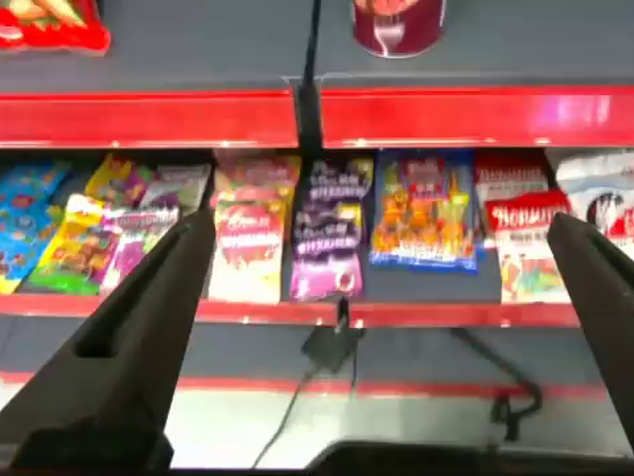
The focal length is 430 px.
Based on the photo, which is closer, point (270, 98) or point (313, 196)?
point (270, 98)

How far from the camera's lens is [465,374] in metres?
0.96

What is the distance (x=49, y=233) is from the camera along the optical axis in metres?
0.75

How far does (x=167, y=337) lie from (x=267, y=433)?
3.258 ft

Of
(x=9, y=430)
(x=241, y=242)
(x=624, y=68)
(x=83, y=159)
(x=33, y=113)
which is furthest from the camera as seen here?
(x=83, y=159)

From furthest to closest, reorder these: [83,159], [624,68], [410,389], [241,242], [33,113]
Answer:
1. [410,389]
2. [83,159]
3. [241,242]
4. [33,113]
5. [624,68]

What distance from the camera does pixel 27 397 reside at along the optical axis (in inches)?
2.94

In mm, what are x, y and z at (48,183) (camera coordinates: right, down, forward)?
(-468, -95, 795)

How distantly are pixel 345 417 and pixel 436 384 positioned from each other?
22.3cm

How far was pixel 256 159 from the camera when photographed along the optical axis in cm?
77.0

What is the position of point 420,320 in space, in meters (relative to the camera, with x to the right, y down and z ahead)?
(0.159, 0.127, 0.655)

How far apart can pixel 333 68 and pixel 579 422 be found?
3.423 ft

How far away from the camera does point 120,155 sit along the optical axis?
811 mm

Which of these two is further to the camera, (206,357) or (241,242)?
(206,357)

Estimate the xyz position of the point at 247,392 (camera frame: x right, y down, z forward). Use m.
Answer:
(-0.162, 0.363, 1.028)

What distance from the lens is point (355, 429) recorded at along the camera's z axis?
3.205 feet

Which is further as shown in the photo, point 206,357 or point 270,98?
point 206,357

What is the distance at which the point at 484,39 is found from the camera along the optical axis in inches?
11.44

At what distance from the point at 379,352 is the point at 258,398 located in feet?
1.00

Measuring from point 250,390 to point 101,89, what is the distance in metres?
0.85

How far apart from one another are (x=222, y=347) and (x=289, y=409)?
0.697ft

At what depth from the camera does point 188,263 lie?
0.368 ft

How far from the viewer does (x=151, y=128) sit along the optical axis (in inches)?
12.65
